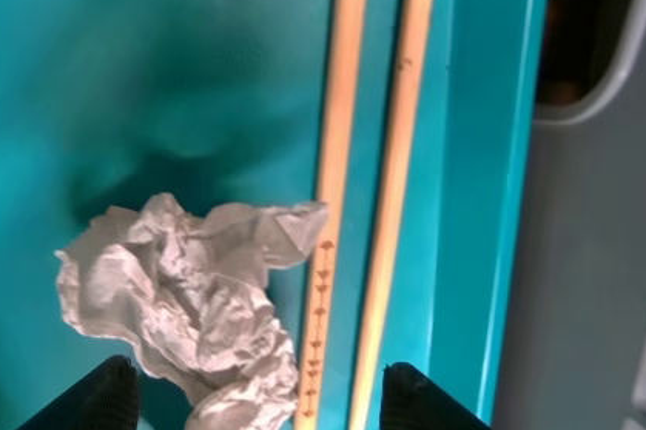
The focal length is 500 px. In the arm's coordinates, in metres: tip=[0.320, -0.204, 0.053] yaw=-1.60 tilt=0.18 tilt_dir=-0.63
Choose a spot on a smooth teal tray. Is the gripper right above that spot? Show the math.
Smooth teal tray: pixel (30, 76)
Where the gripper would land: (246, 308)
Gap right in the picture ≈ -0.054 m
Gap up in the picture ≈ 0.053 m
Picture right, in the arm's axes = (cos(yaw), sin(yaw)) = (cos(-1.60), sin(-1.60)) = (-0.029, -1.000)
Picture up, in the arm's axes = (-sin(yaw), cos(yaw)) = (1.000, -0.029)
Move = gap right * picture right + gap up * picture up = -0.054 * (-0.029, -1.000) + 0.053 * (1.000, -0.029) = (0.055, 0.052) m
New position = tip + move = (0.320, -0.204) + (0.055, 0.052) = (0.375, -0.152) m
Distance to move = sqrt(0.055^2 + 0.052^2) = 0.076 m
Lined up (within 0.02 m)? 0.076 >= 0.02, so no
